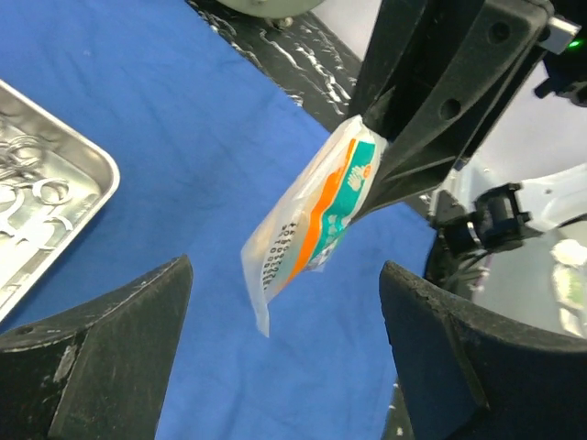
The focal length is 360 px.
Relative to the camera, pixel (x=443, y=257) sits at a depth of 23 inches.
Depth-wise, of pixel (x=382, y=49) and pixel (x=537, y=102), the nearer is pixel (x=382, y=49).
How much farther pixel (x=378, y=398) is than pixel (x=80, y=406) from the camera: 14 inches.
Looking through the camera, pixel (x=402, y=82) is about 7 inches away.
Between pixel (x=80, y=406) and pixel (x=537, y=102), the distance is 33 inches.
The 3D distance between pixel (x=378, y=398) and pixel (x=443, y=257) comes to 10 inches.
